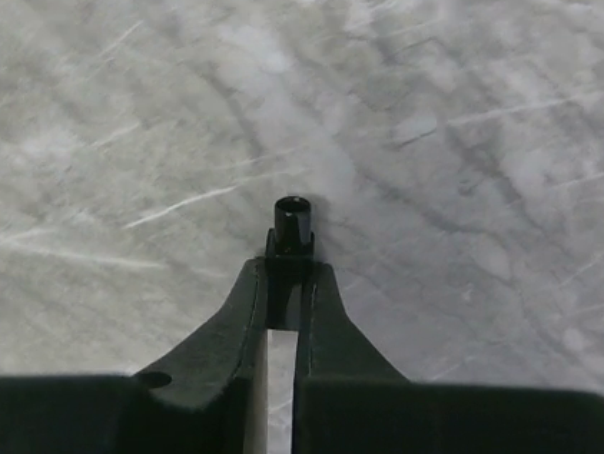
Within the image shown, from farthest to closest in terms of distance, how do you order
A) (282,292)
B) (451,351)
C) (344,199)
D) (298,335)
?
1. (451,351)
2. (344,199)
3. (282,292)
4. (298,335)

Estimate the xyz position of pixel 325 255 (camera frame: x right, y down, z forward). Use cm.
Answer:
(0.6, 0.7, 14.9)

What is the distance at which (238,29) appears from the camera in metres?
0.12

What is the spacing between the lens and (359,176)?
5.38 inches

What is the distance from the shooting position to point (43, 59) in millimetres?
124

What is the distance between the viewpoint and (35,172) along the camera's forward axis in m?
0.14

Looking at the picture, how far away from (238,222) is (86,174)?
0.128 feet

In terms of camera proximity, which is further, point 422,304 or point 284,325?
point 422,304

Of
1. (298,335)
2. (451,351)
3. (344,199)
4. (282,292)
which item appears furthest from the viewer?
(451,351)

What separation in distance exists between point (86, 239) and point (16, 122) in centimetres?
3.4

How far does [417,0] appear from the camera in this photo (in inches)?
4.54

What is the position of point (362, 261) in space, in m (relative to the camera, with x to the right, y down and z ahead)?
(0.016, 0.009, 0.149)

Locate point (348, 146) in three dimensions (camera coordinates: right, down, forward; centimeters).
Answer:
(1.1, -1.9, 13.3)

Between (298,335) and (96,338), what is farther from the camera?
(96,338)

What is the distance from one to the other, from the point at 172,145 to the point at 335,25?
0.156ft

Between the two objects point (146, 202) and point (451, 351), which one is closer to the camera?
point (146, 202)

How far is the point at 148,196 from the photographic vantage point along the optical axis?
0.14 meters

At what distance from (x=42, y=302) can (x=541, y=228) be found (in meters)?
0.14

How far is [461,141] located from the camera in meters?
0.13

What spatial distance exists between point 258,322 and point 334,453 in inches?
2.78

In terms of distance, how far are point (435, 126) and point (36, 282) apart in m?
0.12

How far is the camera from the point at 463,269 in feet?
0.49

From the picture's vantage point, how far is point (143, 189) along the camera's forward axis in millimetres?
141
